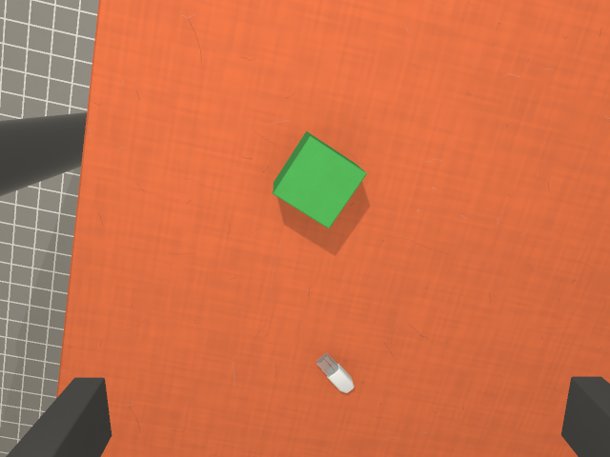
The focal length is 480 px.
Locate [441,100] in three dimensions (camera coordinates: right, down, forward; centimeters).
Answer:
(10.1, -9.5, 36.1)

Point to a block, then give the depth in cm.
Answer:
(317,180), 32.5 cm

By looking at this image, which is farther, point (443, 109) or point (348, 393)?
point (348, 393)

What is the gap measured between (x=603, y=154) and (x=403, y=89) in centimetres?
16.5

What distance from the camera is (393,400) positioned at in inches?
16.85

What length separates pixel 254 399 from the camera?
421 millimetres

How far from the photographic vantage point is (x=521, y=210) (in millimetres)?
387

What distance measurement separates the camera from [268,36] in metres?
0.342

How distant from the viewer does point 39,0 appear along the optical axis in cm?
93.5

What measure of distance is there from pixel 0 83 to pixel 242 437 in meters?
0.921

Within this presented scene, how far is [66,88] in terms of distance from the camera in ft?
3.219

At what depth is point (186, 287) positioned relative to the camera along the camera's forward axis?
0.389 meters

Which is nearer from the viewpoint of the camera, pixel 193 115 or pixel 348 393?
pixel 193 115

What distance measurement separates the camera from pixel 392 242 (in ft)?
1.274

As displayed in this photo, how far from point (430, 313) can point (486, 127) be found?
6.15 inches

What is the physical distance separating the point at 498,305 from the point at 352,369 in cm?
13.4

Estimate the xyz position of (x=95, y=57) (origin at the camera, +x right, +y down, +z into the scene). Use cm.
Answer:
(-14.9, -12.1, 33.9)

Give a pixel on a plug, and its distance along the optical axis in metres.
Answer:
(335,373), 0.404 metres
